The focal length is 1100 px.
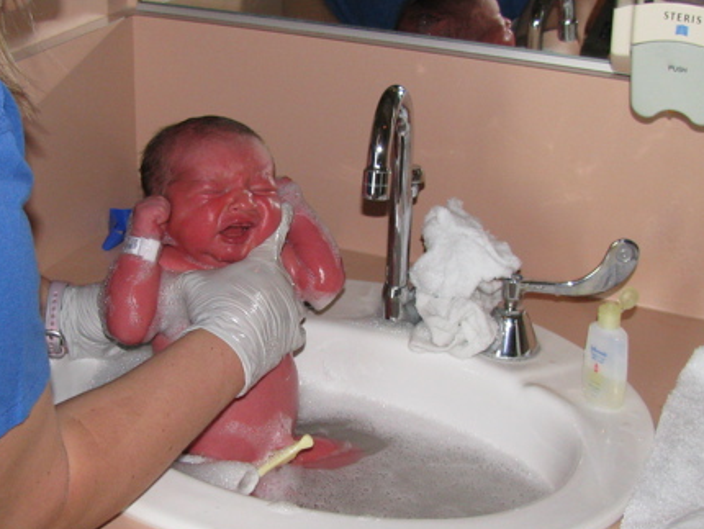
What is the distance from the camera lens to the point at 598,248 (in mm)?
1443

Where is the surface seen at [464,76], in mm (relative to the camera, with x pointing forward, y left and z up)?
(1431, -143, 240)

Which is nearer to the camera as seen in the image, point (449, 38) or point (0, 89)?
point (0, 89)

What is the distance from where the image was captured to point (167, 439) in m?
0.96

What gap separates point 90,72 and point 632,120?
73 centimetres

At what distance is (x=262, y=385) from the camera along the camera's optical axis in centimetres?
129

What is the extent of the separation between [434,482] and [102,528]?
428 millimetres

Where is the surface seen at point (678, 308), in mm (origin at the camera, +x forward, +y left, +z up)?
(1447, -421, -58)

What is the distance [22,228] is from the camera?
28.7 inches

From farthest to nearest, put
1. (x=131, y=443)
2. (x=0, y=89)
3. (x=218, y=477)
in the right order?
(x=218, y=477), (x=131, y=443), (x=0, y=89)

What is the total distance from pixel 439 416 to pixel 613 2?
1.77 ft

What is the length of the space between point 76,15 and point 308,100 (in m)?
0.34

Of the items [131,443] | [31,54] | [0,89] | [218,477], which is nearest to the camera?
[0,89]

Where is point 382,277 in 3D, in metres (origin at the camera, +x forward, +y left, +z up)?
(1.54, -0.04, -0.02)

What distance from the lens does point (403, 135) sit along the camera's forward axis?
1269mm

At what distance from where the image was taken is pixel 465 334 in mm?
1330

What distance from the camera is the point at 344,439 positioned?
4.56 ft

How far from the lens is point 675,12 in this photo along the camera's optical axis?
4.15 feet

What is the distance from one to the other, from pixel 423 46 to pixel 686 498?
0.67 meters

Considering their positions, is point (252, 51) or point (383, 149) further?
point (252, 51)

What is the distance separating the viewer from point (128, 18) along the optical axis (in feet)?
5.21

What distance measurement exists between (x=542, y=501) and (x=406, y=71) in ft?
2.06

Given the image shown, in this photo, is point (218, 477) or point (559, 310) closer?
point (218, 477)
